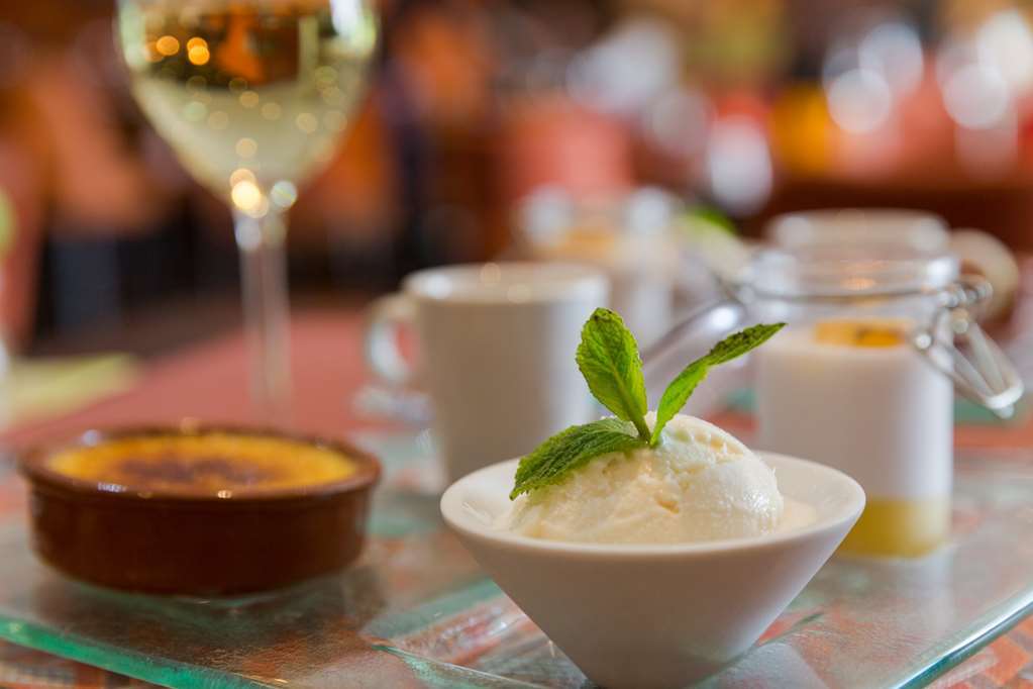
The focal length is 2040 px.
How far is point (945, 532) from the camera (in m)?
0.593
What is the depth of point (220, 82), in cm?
66.4
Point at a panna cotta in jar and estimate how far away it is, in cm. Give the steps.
Pixel: (865, 423)
Opposite edges: (802, 326), (942, 542)
Size in pixels = √((942 - 802)² + (542 - 326)²) = 257 px
Actual size ≈ 7.4 cm
Depth = focal length × actual size / size in pixels = 2040 × 7.4 / 257 = 58.7 cm
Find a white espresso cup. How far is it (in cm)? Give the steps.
Pixel: (490, 354)
Opposite edges: (372, 368), (579, 340)
Size in pixels = √((579 - 372)² + (368 - 340)²) = 209 px
Actual size ≈ 6.7 cm
Depth = focal length × actual size / size in pixels = 2040 × 6.7 / 209 = 65.4 cm
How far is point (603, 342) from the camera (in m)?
0.506
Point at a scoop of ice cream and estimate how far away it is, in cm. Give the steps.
Pixel: (658, 494)
Opposite edges: (503, 518), (773, 477)
Size in pixels = √((773 - 503)² + (518 - 477)²) = 273 px
Actual size ≈ 6.5 cm
Depth = focal length × actual size / size in pixels = 2040 × 6.5 / 273 = 48.6 cm
